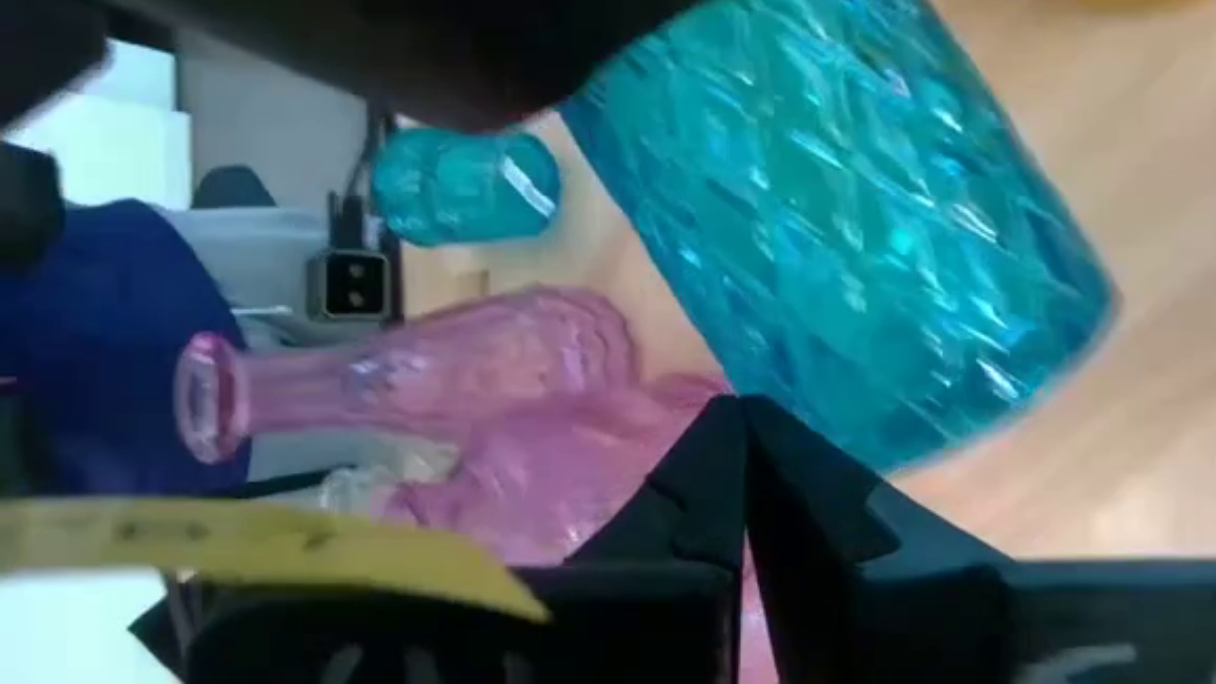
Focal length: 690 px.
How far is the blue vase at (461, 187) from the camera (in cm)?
35.4
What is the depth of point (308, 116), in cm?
230.9
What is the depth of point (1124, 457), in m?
0.180
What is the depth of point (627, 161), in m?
0.120
